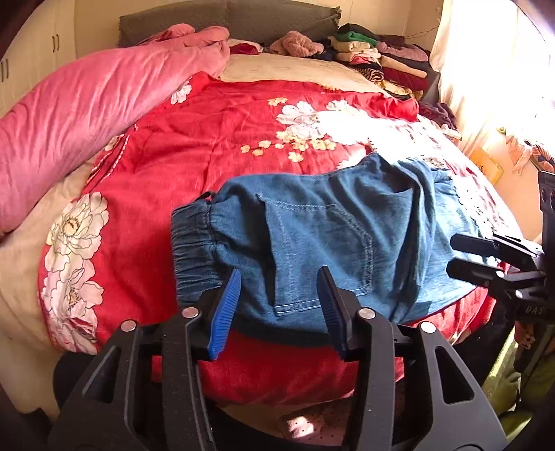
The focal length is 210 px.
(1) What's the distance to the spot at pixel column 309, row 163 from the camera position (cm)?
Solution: approx. 29.8 cm
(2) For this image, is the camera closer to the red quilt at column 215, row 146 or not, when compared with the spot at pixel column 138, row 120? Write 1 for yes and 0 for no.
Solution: 1
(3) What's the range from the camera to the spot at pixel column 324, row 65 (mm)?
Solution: approx. 1167 mm
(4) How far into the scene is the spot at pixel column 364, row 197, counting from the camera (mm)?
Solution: approx. 239 mm
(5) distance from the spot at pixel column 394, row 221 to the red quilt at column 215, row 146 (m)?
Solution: approx. 0.272 m
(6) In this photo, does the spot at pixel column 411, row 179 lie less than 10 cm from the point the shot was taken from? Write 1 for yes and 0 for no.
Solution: 0
